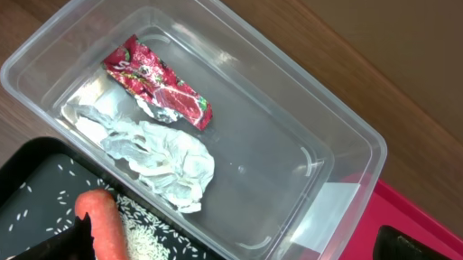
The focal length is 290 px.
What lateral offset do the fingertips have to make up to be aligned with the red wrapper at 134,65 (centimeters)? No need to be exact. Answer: Left: 12 centimeters.
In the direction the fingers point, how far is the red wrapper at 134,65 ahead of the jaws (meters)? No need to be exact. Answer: 0.28 meters.
